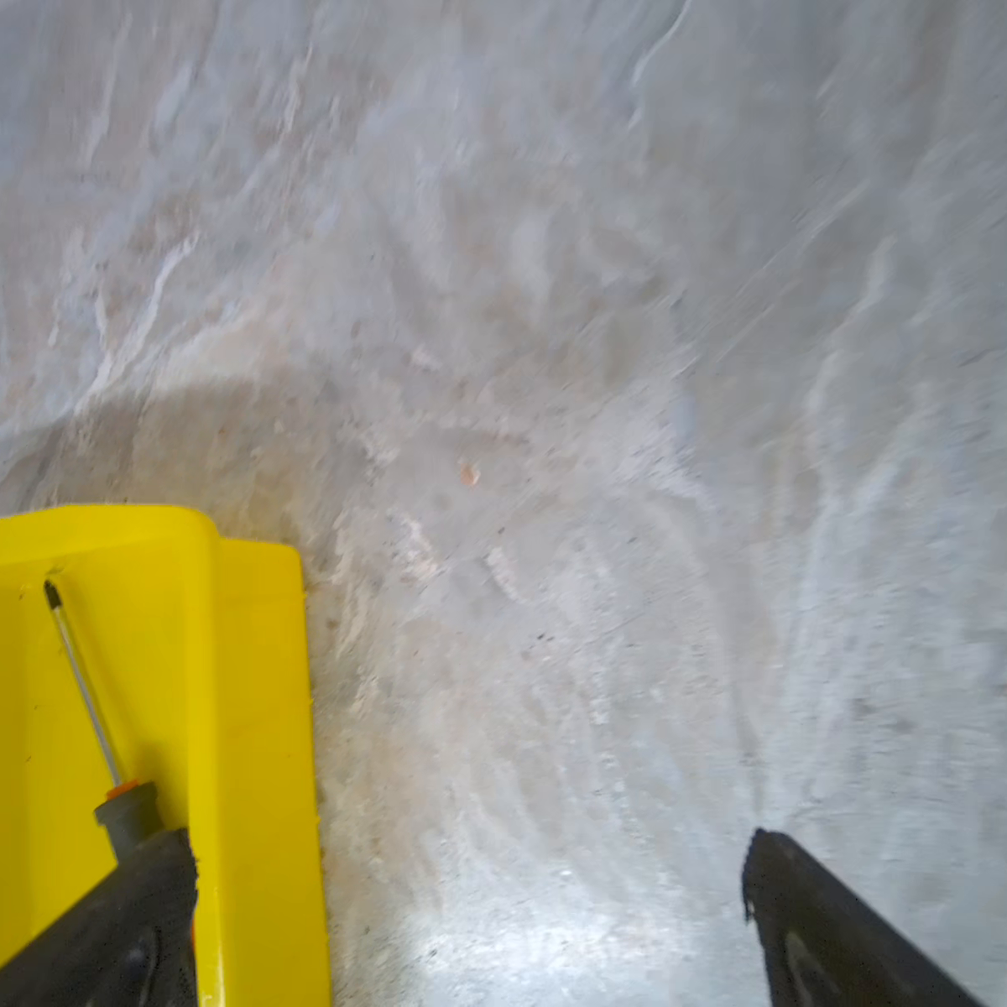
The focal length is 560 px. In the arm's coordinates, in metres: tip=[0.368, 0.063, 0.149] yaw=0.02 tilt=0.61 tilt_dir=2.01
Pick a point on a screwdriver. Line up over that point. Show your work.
Screwdriver: pixel (127, 812)
Where the gripper would land: (559, 691)
Offset right in the picture ≈ -0.198 m
Offset up in the picture ≈ -0.058 m
Picture right, in the arm's axes = (cos(yaw), sin(yaw)) = (cos(0.02), sin(0.02)) = (1.000, 0.020)
Picture up, in the arm's axes = (-sin(yaw), cos(yaw)) = (-0.020, 1.000)
Move = offset right * picture right + offset up * picture up = -0.198 * (1.000, 0.020) + (-0.058) * (-0.020, 1.000) = (-0.197, -0.062) m
New position = tip + move = (0.368, 0.063) + (-0.197, -0.062) = (0.171, 0.001) m
Length of the move = sqrt((-0.197)^2 + (-0.062)^2) = 0.207 m
Lined up before the move (within 0.02 m)? 0.207 >= 0.02, so no
